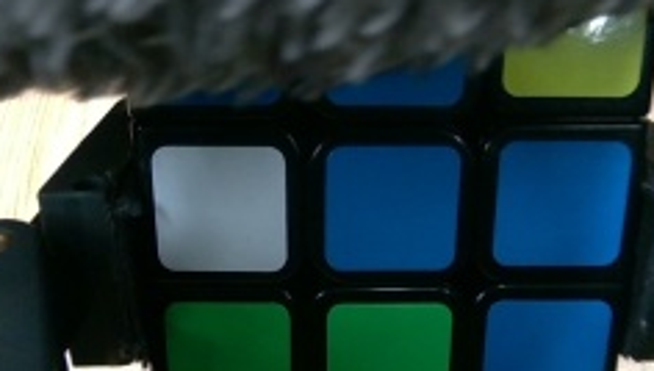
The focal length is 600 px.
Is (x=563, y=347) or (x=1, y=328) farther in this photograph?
(x=563, y=347)

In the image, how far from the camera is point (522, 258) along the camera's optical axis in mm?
79

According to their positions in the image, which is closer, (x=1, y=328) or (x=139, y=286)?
(x=1, y=328)

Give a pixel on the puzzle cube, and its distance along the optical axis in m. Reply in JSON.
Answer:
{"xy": [389, 267], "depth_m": 0.080}

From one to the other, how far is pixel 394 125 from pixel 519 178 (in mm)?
17

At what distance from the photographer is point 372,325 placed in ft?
0.271

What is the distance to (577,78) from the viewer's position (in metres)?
0.072

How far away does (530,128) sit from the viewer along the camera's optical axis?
0.074 meters

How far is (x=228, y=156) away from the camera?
76 millimetres

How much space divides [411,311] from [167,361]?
3.5 cm

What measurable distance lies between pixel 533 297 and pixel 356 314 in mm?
23

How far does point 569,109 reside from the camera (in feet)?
0.242

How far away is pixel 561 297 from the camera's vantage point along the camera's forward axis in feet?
0.263

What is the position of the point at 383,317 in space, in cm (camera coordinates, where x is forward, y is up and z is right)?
(8.2, -1.7, 0.8)

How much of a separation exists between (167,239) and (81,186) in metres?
0.013

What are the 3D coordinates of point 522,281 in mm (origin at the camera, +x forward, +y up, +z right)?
(80, -12, 26)

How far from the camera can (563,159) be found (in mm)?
75
